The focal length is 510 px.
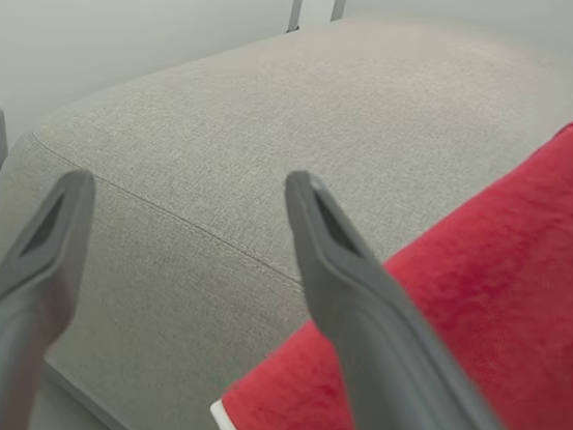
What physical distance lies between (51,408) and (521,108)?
0.658 meters

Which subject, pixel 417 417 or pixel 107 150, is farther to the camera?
pixel 107 150

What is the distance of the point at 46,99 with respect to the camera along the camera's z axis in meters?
0.759

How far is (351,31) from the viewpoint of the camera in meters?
0.891

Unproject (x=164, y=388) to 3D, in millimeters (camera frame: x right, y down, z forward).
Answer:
(-97, 137, 409)

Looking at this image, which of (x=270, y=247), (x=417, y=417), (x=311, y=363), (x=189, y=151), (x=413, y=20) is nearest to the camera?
(x=417, y=417)

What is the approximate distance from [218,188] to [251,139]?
0.074 m

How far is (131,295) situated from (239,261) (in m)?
0.100

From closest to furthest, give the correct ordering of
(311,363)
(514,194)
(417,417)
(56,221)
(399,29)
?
1. (417,417)
2. (56,221)
3. (514,194)
4. (311,363)
5. (399,29)

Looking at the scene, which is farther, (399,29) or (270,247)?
(399,29)

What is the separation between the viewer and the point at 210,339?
14.32 inches

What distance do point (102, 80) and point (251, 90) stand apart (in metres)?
0.449

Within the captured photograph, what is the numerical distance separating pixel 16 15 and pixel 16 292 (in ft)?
2.387

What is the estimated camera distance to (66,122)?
18.01 inches

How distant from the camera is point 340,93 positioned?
1.824 feet

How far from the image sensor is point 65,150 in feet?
1.403

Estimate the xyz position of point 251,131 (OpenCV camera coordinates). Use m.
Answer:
(-0.031, -0.076, 0.455)

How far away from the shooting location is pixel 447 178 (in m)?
0.439

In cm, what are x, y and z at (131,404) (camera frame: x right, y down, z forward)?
(-13.5, 16.4, 44.4)

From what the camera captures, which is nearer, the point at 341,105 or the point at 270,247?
the point at 270,247

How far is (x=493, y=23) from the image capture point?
1204 millimetres

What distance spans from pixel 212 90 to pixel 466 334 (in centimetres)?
39.7

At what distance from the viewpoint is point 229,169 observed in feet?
1.329
